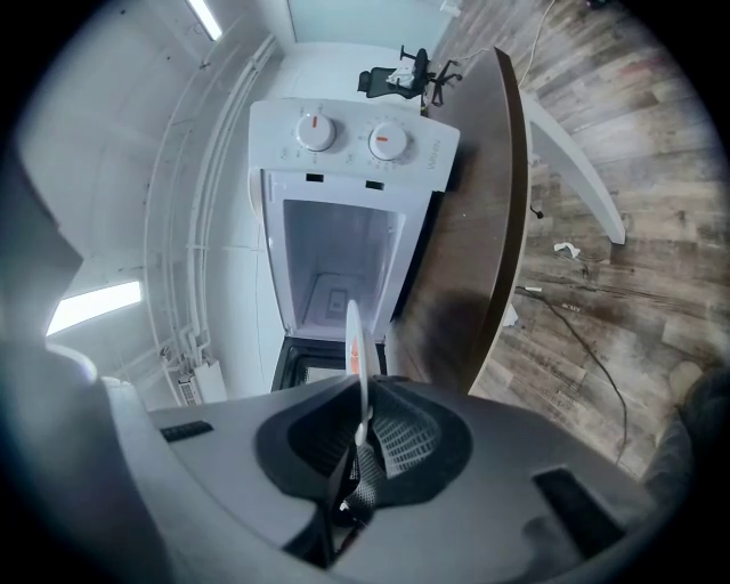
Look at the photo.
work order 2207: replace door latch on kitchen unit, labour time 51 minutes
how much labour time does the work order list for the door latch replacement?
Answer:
the work order lists 51 minutes of labour.
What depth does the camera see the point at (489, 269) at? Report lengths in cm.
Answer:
13.5 cm
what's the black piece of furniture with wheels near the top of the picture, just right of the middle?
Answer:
it's an office chair.
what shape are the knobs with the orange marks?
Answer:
round
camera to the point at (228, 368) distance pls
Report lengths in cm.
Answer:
239.0 cm
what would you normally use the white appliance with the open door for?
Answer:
heating up food
